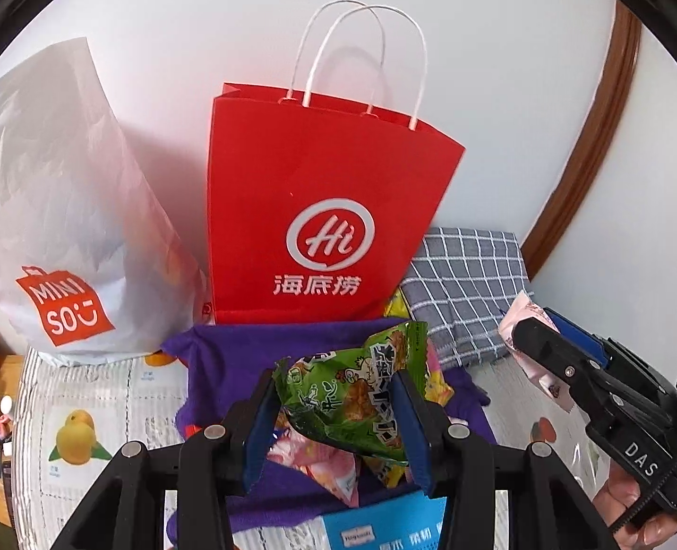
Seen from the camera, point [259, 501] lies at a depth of 197 mm.
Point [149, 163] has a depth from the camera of 271 mm.
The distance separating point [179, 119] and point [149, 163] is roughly 63 mm.
